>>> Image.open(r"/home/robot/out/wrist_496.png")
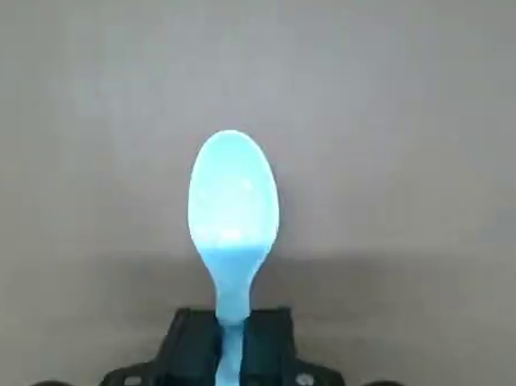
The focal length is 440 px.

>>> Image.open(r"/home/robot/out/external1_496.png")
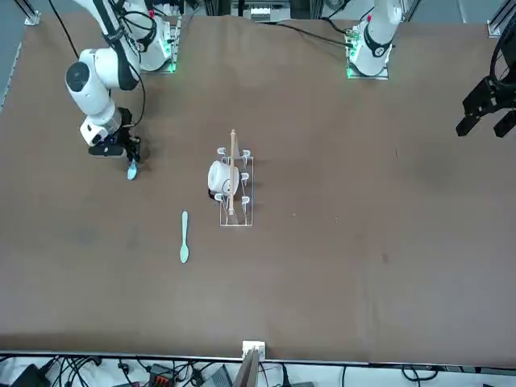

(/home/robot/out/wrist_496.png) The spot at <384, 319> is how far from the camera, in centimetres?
20.8
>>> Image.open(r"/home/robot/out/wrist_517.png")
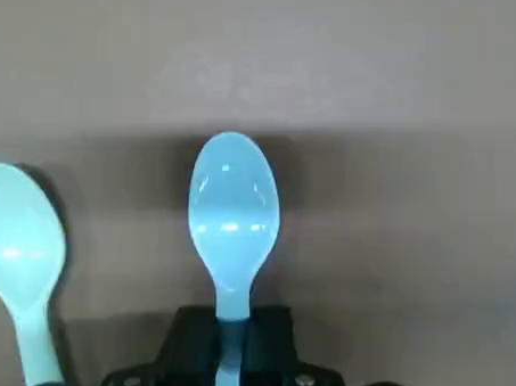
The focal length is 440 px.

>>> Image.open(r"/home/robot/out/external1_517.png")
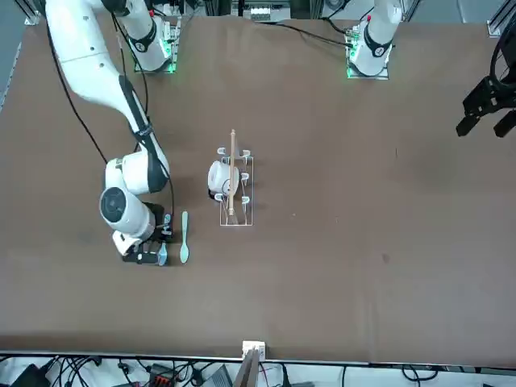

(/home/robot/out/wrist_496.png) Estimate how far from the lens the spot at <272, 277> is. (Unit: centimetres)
20.8
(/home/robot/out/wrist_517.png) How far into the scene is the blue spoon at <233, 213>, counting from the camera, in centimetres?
14.6
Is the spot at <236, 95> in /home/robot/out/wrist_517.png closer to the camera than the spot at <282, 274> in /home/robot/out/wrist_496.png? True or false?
True.
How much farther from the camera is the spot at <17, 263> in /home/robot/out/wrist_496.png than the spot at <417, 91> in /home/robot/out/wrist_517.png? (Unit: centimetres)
5.5
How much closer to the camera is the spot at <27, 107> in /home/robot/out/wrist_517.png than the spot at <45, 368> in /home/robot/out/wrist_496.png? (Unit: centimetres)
5.1
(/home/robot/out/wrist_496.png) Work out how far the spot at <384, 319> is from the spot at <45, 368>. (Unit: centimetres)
16.5
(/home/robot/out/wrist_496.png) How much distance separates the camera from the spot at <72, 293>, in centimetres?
21.1
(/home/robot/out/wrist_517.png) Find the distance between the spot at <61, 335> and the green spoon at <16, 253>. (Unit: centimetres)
3.8
